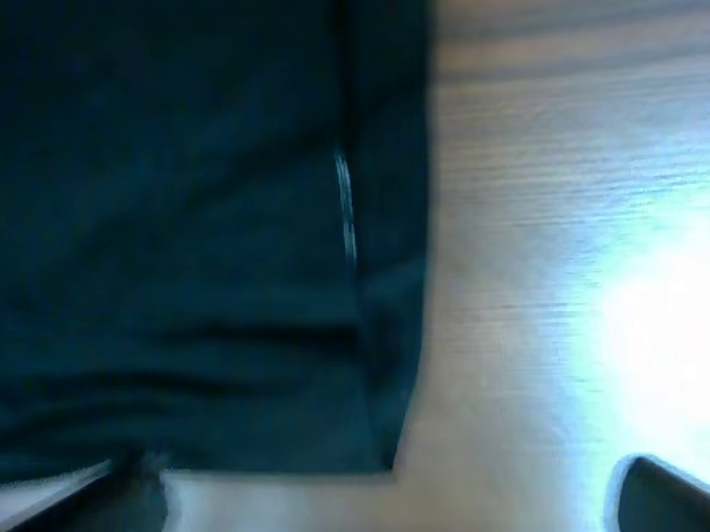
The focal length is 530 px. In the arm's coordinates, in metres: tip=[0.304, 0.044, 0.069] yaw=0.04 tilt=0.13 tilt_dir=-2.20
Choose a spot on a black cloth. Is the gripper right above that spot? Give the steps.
Black cloth: at (150, 281)
Going straight down, the gripper lands at: (414, 269)
Offset right in the image ≈ -0.089 m
Offset up in the image ≈ -0.010 m
Image right, in the arm's axes = (cos(yaw), sin(yaw)) = (cos(0.04), sin(0.04)) = (0.999, 0.040)
Image up, in the arm's axes = (-sin(yaw), cos(yaw)) = (-0.040, 0.999)
Move = offset right × image right + offset up × image up = -0.089 × (0.999, 0.040) + (-0.010) × (-0.040, 0.999) = (-0.089, -0.014) m
Target = tip + move = (0.304, 0.044) + (-0.089, -0.014) = (0.215, 0.030) m
Length of the move = √((-0.089)² + (-0.014)²) = 0.090 m
Lined up (within 0.02 m)? 0.090 ≥ 0.02, so no
